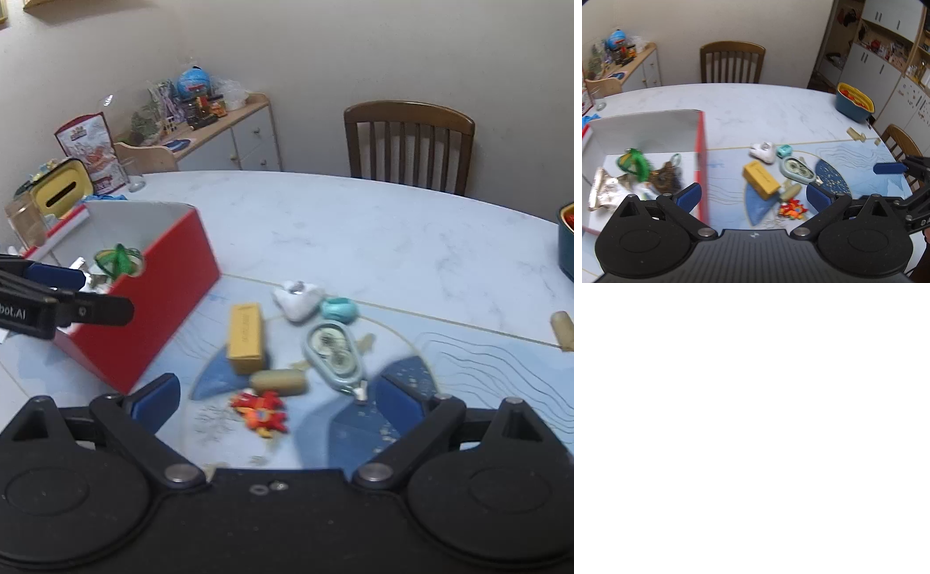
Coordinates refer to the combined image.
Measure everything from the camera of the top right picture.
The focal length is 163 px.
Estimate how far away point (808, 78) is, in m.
1.350
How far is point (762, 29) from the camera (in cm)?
94.8
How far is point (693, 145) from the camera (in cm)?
32.3
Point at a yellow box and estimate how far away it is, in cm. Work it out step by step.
Pixel: (761, 179)
Endpoints: (752, 186), (768, 171)
Size in the image = √((768 - 752)² + (186 - 171)²) = 22 px
Physical size ≈ 4.0 cm
Depth = focal length · physical size / size in the image = 163 · 4.0 / 22 = 29.6 cm
